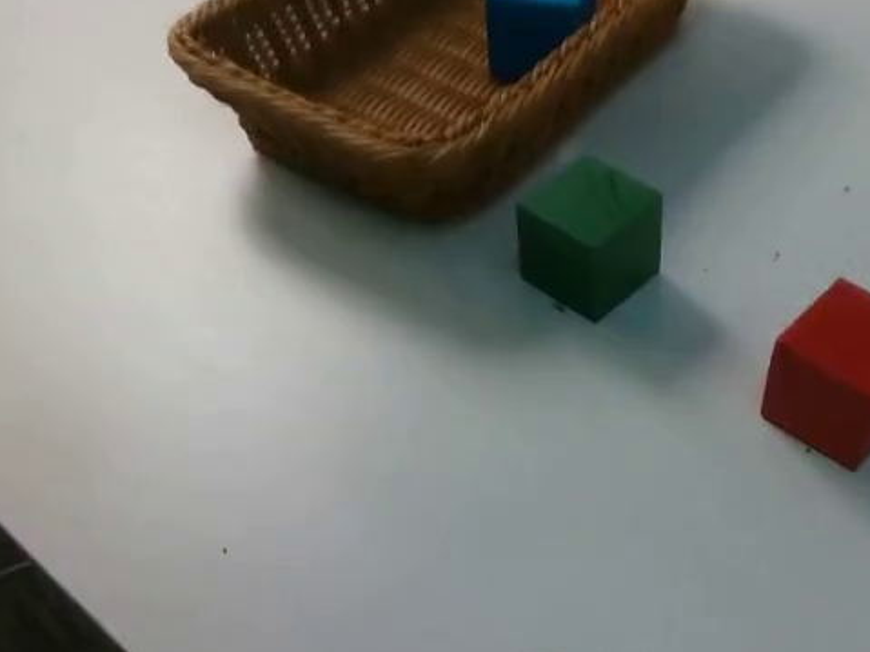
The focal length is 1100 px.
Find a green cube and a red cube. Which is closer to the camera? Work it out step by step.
Green cube: at (593, 222), depth ≈ 50.1 cm
Red cube: at (847, 373), depth ≈ 44.3 cm
Comparison: 44.3 < 50.1
Closer to the camera: red cube
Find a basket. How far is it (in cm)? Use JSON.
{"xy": [358, 82], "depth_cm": 64.5}
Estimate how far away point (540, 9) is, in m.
0.591
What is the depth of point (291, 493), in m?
0.478
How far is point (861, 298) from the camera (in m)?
0.467
